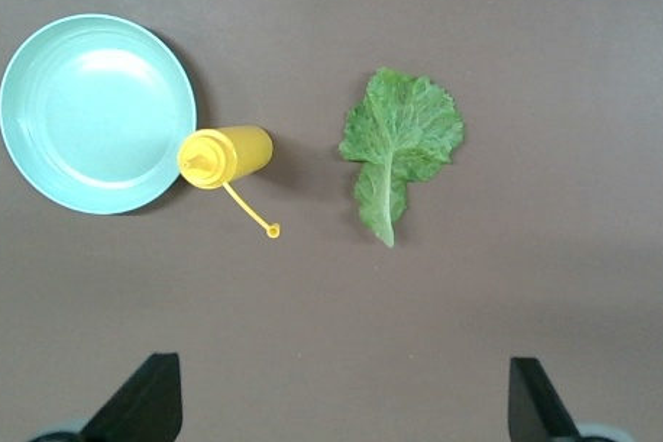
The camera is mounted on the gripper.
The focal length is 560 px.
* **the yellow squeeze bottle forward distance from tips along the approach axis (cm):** 27.2
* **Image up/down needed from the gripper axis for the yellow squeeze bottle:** up
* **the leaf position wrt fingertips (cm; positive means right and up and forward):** (+3.2, +4.8, +40.0)
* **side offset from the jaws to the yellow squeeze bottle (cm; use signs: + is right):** -11.6
